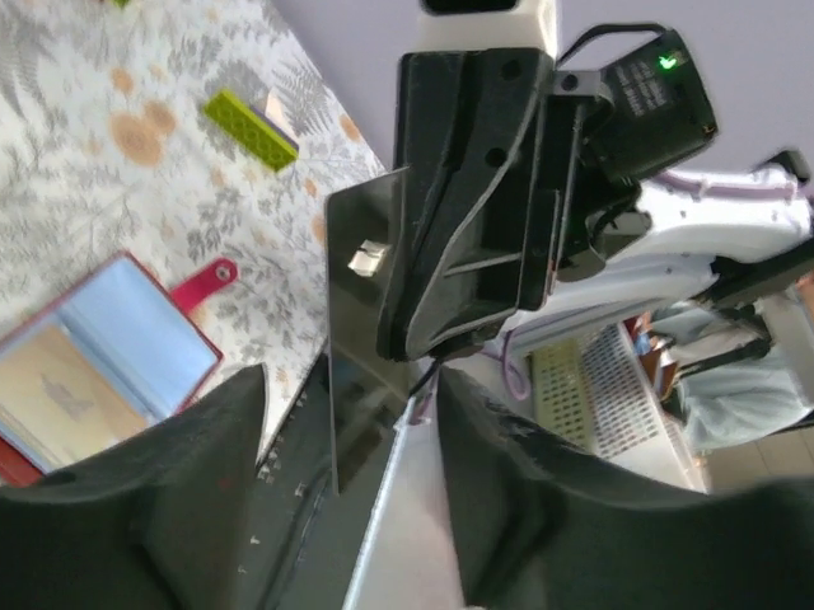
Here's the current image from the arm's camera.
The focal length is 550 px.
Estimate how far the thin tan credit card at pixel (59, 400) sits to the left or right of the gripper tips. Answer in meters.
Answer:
Left by 0.162 m
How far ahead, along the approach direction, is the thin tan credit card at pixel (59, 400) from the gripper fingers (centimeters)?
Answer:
~7.1 cm
